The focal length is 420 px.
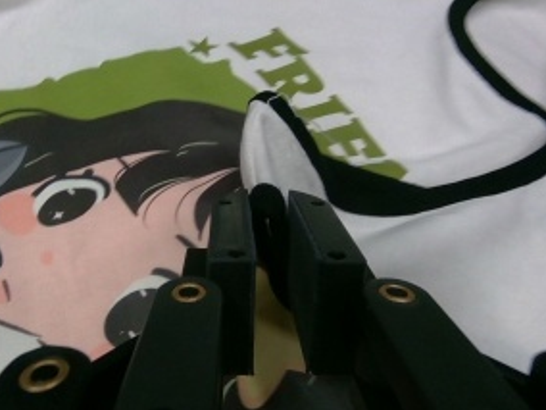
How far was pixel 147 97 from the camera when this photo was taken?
159mm

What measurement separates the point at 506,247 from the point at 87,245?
128 mm

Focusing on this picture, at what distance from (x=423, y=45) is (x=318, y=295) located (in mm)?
166

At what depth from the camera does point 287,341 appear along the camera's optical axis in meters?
0.11

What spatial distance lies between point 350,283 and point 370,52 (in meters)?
0.15

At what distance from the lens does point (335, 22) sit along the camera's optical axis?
20.3 centimetres

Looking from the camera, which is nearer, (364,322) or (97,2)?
(364,322)

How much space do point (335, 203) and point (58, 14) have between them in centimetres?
15.4

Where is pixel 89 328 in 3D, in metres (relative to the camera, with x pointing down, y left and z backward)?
(0.033, 0.050, -0.108)

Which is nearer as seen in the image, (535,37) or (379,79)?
(379,79)

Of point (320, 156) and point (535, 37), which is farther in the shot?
point (535, 37)

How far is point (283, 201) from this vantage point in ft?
0.33

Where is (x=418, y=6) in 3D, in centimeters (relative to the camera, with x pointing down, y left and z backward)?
(-9.9, -7.2, -21.5)

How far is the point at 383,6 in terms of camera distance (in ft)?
0.70

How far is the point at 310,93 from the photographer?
0.17 meters

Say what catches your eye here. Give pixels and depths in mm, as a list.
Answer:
- folded-over strap [272, 145]: 117 mm

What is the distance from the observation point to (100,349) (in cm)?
10.6

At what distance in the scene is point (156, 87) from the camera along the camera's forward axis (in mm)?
162
